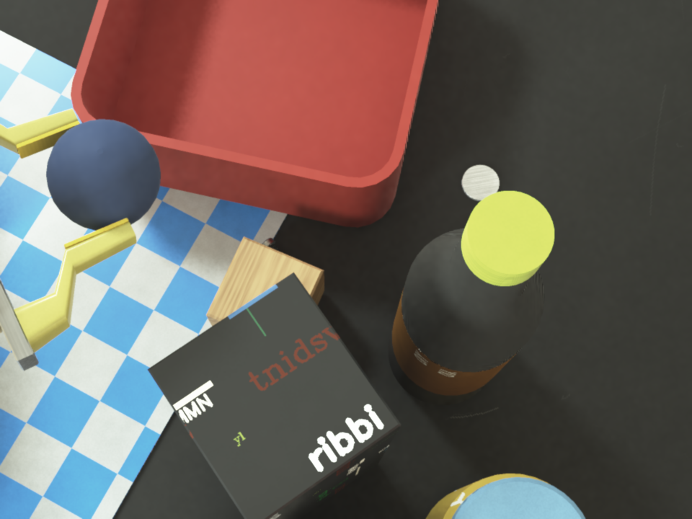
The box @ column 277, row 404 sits 38 centimetres from the camera.
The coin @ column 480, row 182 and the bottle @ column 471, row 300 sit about 22 centimetres from each other.
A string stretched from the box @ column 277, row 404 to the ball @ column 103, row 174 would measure 10 centimetres.
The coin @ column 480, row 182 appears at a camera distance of 60 centimetres.
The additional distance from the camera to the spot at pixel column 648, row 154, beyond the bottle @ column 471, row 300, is 21 centimetres.
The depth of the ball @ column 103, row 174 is 35 centimetres.
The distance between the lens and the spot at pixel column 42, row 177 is 60 centimetres.
